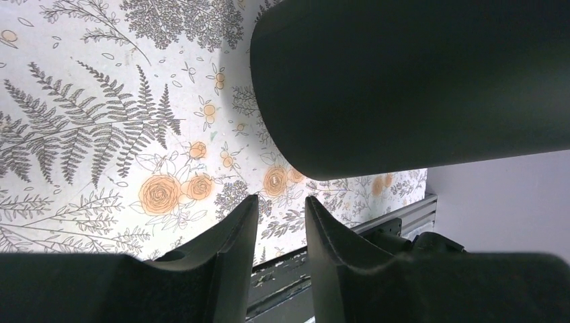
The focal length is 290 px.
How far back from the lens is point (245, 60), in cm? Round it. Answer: approx. 33 centimeters
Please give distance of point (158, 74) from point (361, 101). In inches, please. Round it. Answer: approx. 7 inches
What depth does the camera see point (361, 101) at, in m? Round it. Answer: approx. 0.22 meters
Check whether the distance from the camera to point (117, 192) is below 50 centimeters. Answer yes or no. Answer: yes
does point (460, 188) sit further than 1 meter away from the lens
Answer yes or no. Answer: no
